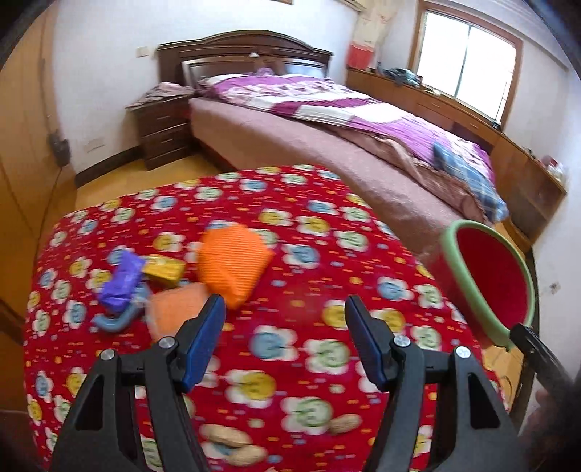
**Question:** I need to know which of the dark nightstand at column 163, row 130 and the red flowered table at column 290, row 203 is farther from the camera.
**Answer:** The dark nightstand.

**Question:** I need to know which of the point at column 112, row 197 and the point at column 357, row 395 is farther from the camera.
**Answer:** The point at column 112, row 197.

**Question:** Which of these two is further from the camera: the point at column 327, row 269, the point at column 159, row 374?
**Answer:** The point at column 327, row 269.

**Question:** Compute the depth of the point at column 431, row 85 in camera coordinates.
**Answer:** Around 83.2 inches.

**Question:** How far do you reckon the dark nightstand at column 163, row 130 is from the red flowered table at column 290, row 203?
**Answer:** Around 59.8 inches.

**Question:** From the camera, how far is the point at column 216, row 78?
**Answer:** Around 49.7 inches.

**Question:** Please determine how far apart the point at column 216, row 78 and the point at column 357, row 395 are.
**Answer:** Around 71.6 inches.

